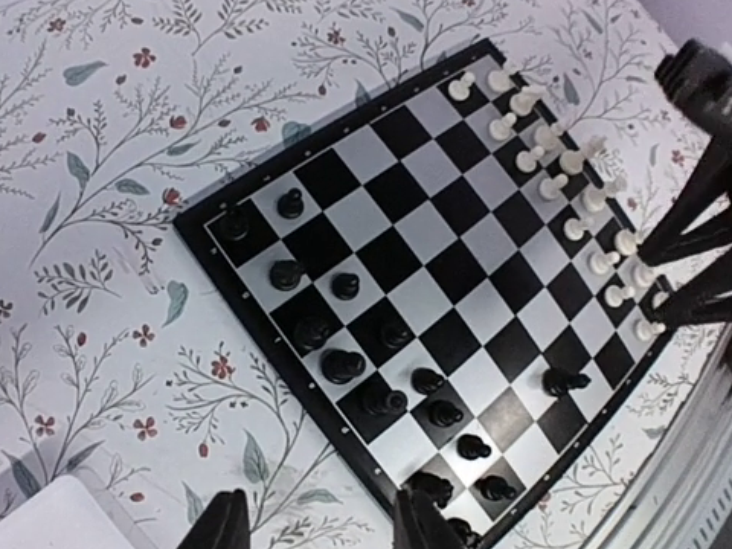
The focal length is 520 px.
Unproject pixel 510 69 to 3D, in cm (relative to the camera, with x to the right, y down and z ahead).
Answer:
(10.7, -14.8, 35.0)

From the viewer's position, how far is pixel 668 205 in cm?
42.0

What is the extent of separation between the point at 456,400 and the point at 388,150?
16.4 cm

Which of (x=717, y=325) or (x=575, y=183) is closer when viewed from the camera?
(x=575, y=183)

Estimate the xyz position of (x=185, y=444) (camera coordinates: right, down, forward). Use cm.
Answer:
(-10.2, 9.9, 27.7)

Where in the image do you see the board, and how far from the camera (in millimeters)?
[446, 273], 324 millimeters

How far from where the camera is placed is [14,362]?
0.257 metres

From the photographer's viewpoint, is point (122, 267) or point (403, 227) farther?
point (403, 227)

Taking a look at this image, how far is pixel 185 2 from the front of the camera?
0.338 m

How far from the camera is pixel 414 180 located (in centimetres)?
33.3

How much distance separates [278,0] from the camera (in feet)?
1.176

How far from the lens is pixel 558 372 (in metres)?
0.327

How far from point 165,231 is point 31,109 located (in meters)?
0.136

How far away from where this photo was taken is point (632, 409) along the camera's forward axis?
36.2 cm

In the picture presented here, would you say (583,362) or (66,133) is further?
(583,362)

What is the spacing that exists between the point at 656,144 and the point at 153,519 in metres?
0.507

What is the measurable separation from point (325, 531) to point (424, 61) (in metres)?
0.339

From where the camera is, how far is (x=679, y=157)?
44.0 centimetres
